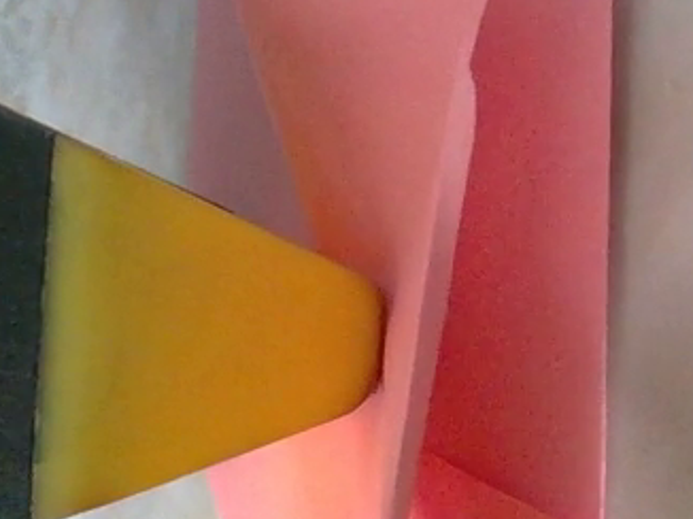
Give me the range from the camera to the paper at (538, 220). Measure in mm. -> Approximately 88 millimeters
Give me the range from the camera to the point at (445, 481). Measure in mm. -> Approximately 96 millimeters
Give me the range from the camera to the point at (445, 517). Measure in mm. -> Approximately 96 millimeters
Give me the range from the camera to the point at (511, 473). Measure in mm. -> Approximately 89 millimeters
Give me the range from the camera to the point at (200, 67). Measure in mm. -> Approximately 160 millimeters
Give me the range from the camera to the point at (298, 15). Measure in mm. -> Approximately 128 millimeters
